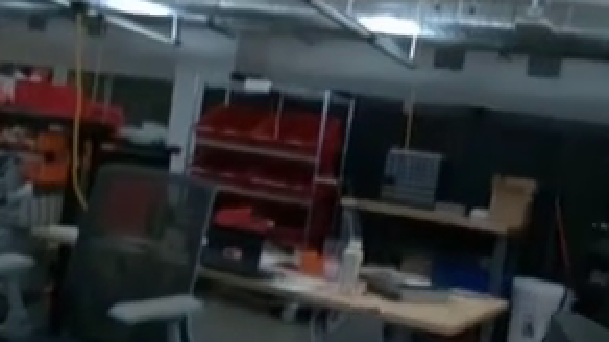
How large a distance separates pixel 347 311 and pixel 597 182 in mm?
3039

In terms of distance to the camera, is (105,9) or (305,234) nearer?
(305,234)

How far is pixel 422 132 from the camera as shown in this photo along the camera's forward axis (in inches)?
194.21

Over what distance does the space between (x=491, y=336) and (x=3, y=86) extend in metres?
3.033

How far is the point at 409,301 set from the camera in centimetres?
227.2

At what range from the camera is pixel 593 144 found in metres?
4.563

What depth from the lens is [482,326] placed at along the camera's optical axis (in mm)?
4177

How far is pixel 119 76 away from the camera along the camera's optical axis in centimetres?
568.5

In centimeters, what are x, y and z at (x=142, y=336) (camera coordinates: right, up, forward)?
(-50.5, -52.9, 219.7)

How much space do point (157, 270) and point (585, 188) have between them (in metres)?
3.296

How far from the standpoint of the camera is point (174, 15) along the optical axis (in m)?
5.700

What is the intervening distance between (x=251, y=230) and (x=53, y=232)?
95.9 centimetres

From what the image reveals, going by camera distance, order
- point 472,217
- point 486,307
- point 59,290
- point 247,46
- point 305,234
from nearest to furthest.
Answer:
1. point 486,307
2. point 59,290
3. point 472,217
4. point 305,234
5. point 247,46

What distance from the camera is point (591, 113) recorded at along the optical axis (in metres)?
4.738

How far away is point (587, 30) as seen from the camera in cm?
460.4

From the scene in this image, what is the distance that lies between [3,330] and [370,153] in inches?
114.11

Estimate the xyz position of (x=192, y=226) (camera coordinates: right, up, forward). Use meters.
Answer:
(-0.356, -0.185, 2.279)

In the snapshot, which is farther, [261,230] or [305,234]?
[305,234]

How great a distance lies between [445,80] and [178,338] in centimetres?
350.6

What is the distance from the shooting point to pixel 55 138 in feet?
10.116

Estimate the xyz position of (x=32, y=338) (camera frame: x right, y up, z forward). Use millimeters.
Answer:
(-881, -556, 2316)

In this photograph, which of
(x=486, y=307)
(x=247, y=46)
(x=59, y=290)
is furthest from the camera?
(x=247, y=46)
